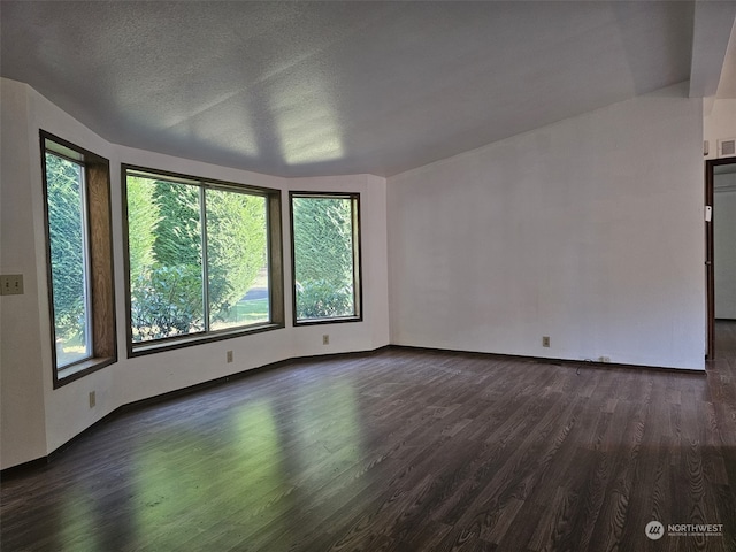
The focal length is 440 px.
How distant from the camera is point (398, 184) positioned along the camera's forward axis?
6242 mm

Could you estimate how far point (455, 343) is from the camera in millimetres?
5891

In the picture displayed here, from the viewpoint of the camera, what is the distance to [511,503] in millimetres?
2217

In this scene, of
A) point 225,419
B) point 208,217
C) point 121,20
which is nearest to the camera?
point 121,20

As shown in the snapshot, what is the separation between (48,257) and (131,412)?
62.9 inches

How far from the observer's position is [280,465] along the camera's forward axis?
106 inches

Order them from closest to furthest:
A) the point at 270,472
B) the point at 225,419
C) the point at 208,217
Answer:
the point at 270,472 < the point at 225,419 < the point at 208,217

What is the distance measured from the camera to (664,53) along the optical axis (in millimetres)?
3740

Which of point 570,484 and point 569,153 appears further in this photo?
point 569,153

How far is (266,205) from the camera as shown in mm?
5496

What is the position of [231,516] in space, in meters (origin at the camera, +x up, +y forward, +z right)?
(-1.18, 2.15, -0.67)

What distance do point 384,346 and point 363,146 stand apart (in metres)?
2.90

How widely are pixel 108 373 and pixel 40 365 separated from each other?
0.94 meters

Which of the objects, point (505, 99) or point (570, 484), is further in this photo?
point (505, 99)

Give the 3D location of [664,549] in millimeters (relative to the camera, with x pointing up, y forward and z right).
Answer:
(-1139, 1834, 1235)

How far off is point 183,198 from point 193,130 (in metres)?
1.06

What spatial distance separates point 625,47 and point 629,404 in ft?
9.57

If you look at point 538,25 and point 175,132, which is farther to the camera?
point 175,132

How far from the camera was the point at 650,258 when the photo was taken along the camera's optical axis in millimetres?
4672

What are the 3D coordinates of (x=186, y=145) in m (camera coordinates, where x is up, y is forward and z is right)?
(1.19, 4.01, -1.65)

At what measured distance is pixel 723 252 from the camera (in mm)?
7922

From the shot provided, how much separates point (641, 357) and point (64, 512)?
204 inches

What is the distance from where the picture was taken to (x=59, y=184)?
10.7 ft
